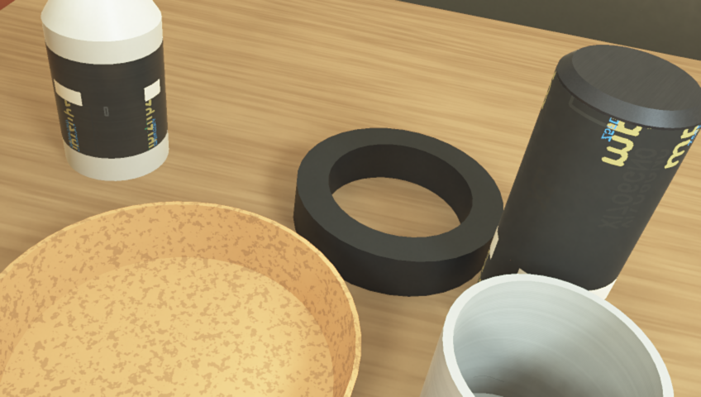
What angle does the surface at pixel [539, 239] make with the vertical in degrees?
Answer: 0 deg
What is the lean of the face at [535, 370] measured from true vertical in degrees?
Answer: 0 deg
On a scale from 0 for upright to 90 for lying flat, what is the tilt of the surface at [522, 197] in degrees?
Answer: 0 deg
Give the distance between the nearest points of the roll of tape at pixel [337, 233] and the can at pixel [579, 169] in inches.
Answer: 0.3in
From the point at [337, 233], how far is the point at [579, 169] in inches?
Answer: 4.8in
